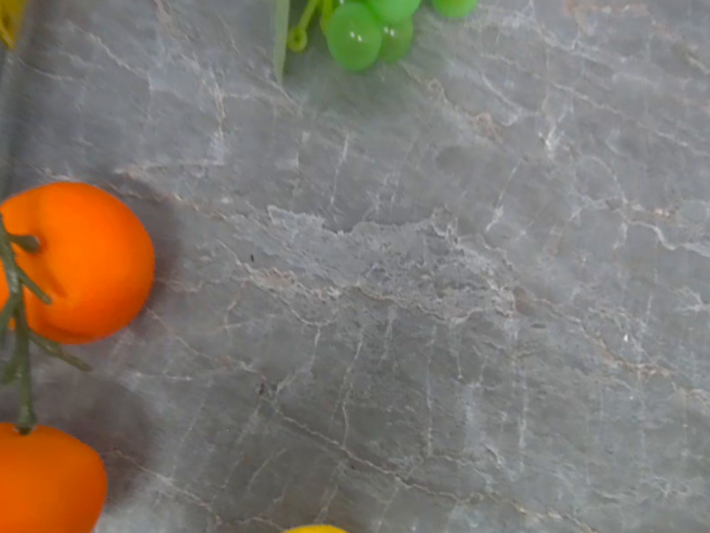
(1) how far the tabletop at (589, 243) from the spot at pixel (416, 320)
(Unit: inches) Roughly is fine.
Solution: About 3 in, straight-line.
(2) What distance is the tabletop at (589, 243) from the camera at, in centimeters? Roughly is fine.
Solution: 17 cm from the camera.
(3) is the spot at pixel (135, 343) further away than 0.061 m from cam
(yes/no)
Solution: Yes
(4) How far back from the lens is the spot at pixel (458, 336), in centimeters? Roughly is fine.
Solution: I'd estimate 16 cm.
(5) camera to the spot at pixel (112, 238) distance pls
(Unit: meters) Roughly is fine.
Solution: That's 0.12 m.
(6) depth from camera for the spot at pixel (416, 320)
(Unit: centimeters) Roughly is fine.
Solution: Looks like 16 cm.
